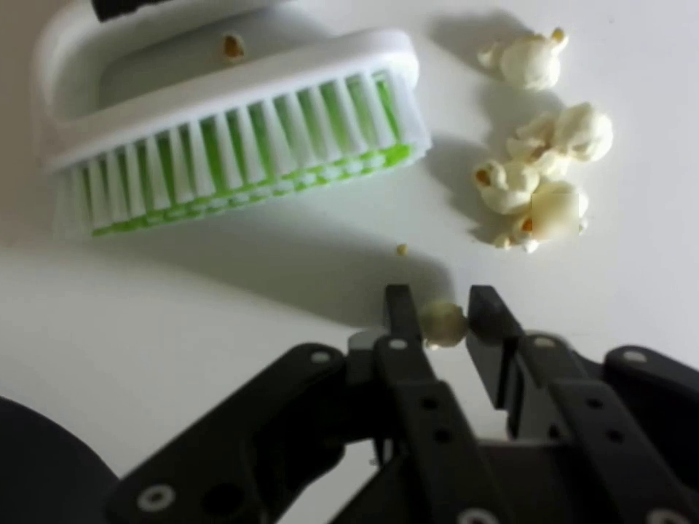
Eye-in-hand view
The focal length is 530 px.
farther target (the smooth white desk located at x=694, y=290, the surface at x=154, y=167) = The smooth white desk located at x=694, y=290
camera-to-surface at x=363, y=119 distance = 12.9cm
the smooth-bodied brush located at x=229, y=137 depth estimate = 13.1cm
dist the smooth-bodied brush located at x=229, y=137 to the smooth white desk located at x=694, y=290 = 15.4cm
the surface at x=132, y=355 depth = 17.9cm
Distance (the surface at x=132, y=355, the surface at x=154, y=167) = 7.5cm
